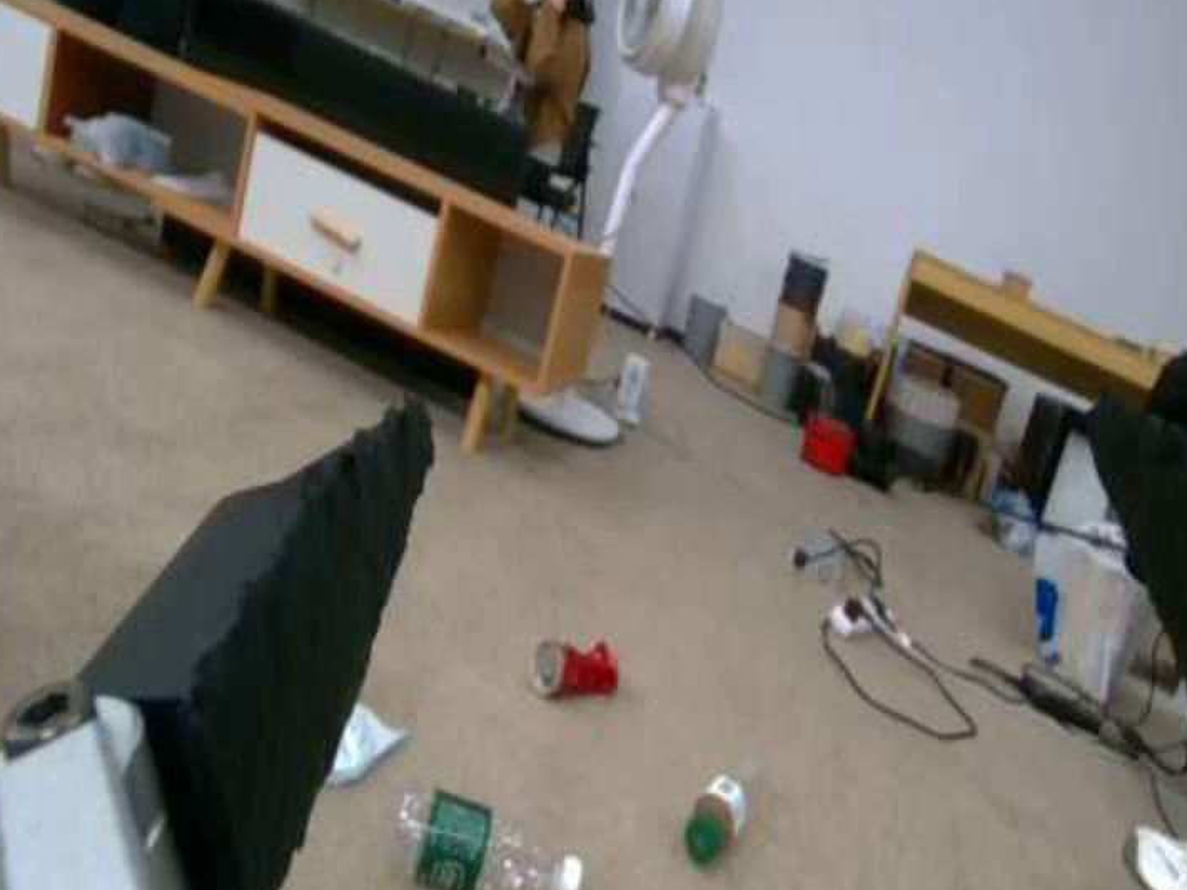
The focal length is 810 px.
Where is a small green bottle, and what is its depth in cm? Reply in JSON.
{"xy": [715, 822], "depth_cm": 90.2}
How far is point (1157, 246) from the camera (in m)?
4.43
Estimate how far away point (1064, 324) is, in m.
3.36
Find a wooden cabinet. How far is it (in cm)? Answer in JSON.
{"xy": [398, 247], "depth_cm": 174.3}
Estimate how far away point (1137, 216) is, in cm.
442.4
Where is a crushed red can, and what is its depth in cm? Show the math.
Pixel: (575, 665)
Opposite edges: (538, 670), (618, 670)
Size in the image = 618 - 538 = 80 px
Physical size ~ 11.0 cm
Depth = focal length * physical size / size in the image = 810 * 11.0 / 80 = 111.4 cm
